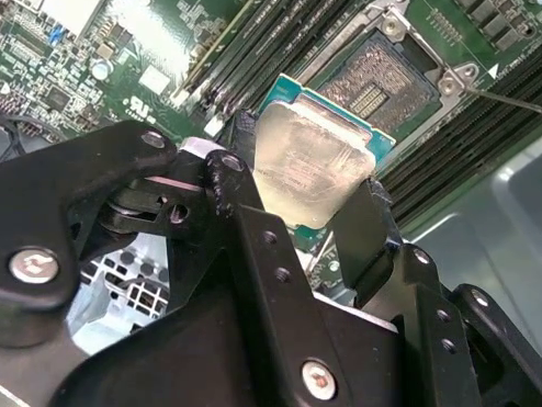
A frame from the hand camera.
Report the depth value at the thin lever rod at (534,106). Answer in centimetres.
Measured from the camera, the thin lever rod at (534,106) is 23.4 cm away.
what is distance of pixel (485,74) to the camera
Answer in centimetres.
Looking through the camera, pixel (485,74) is about 22.6 cm away.
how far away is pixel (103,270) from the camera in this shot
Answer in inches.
The distance from the camera to pixel (103,270) is 12.1 in.
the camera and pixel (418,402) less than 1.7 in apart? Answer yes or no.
no
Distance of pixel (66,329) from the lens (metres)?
Along the camera's viewing axis, pixel (66,329) is 0.066 m out.
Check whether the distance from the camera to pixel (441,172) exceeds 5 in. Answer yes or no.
yes
